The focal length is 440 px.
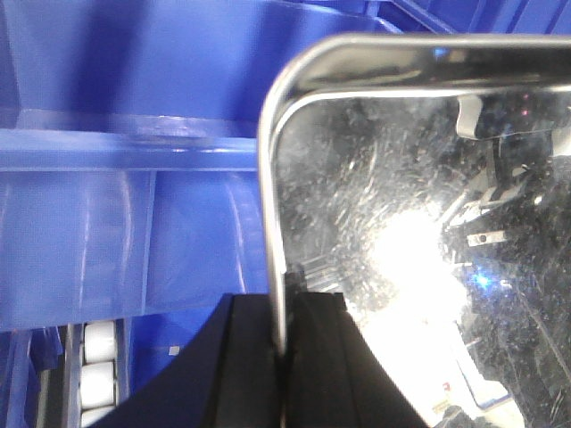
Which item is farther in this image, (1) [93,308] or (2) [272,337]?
(1) [93,308]

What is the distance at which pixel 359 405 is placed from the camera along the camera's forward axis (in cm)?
7.1

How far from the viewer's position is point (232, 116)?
24.43 inches

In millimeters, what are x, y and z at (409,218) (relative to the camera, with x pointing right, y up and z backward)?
(50, -9, -164)

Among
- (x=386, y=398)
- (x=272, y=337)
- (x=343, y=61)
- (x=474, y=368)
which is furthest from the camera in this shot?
(x=474, y=368)

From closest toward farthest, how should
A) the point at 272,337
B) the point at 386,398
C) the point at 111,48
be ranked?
1. the point at 386,398
2. the point at 272,337
3. the point at 111,48

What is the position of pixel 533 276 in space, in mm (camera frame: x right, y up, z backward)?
(106, -34, -183)

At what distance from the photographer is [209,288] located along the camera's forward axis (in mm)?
371

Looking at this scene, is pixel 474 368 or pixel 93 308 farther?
pixel 93 308

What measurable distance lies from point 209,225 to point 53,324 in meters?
0.14

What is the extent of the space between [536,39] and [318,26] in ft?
1.53

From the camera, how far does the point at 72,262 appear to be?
306 millimetres

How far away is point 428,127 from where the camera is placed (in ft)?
0.54

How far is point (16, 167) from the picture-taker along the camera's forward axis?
0.24 m

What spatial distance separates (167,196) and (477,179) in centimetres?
19.2

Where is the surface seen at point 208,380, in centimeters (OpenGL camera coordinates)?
(-1.1, -3.1, -7.5)

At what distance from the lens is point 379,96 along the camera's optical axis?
0.16m

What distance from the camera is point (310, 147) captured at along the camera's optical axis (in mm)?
151

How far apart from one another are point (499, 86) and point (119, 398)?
36.7 centimetres

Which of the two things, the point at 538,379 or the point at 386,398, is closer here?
the point at 386,398

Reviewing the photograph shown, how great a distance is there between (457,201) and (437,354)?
0.06 m

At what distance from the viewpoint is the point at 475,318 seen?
0.17 meters

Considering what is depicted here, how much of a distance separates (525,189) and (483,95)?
4.4cm
